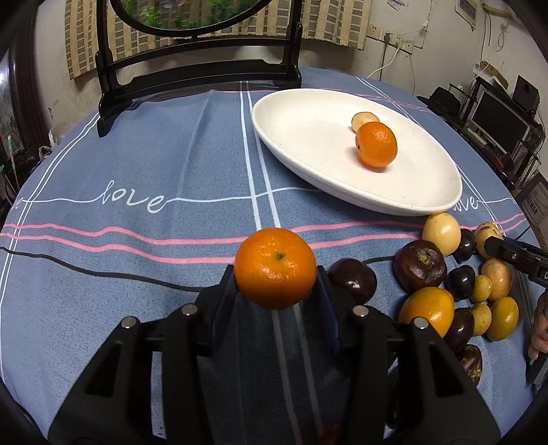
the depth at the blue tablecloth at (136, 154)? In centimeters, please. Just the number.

19.1

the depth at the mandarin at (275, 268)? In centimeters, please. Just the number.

9.7

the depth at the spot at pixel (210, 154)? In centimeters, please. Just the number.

19.6

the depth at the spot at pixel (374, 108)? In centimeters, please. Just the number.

27.4

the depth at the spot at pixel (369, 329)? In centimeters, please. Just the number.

6.2

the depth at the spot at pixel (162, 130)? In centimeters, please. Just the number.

22.4

